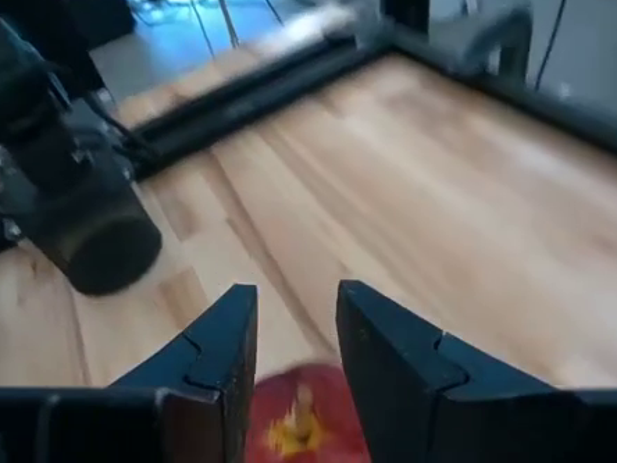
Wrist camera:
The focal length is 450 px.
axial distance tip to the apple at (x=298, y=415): 0.04 m.
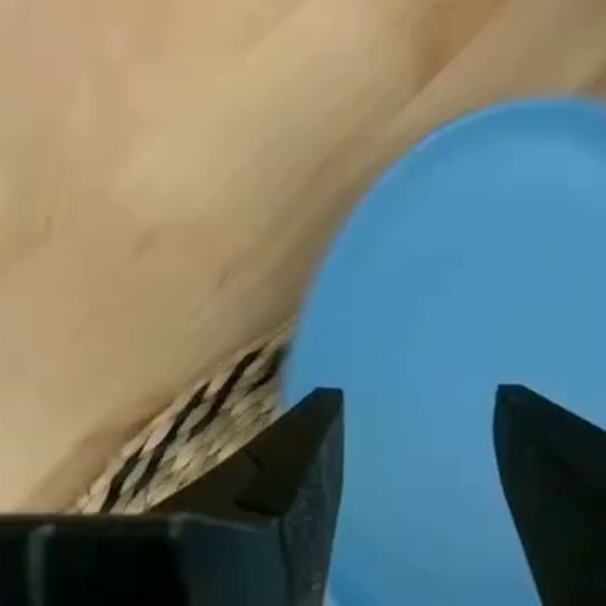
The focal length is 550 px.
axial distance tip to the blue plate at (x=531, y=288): 0.10 m.
